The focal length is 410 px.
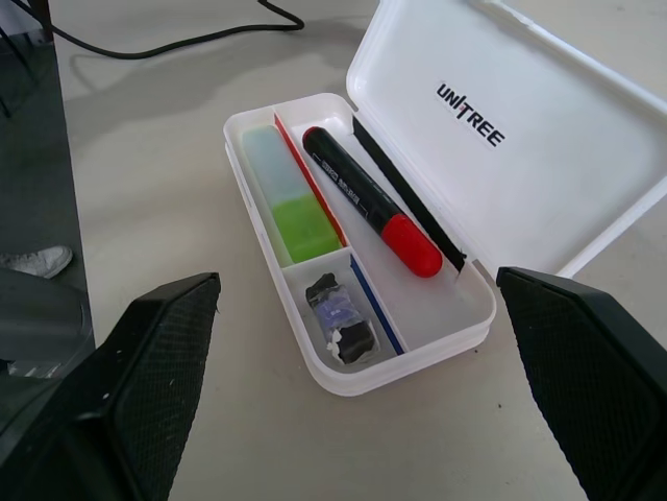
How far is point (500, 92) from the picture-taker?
0.192 metres

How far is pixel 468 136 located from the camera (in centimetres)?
20.8

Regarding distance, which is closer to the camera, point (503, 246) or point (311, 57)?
point (503, 246)

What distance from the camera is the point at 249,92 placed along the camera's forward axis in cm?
32.5

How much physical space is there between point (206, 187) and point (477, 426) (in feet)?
0.651

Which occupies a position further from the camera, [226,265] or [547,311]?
[226,265]

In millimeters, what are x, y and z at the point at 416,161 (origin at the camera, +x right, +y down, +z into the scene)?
(50, -51, 237)

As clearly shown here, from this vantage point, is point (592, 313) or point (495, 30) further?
point (495, 30)

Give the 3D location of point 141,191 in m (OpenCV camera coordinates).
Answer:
(-0.118, -0.037, 0.257)

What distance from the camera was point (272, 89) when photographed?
1.075 feet

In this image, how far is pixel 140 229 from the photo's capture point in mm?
237

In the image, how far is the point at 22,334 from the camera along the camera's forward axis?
0.386 m

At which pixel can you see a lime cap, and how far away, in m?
(283, 192), 0.233 m

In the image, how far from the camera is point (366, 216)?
227 millimetres

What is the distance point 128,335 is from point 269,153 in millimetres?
207

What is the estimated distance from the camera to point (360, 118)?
271 mm

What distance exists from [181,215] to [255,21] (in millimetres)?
262
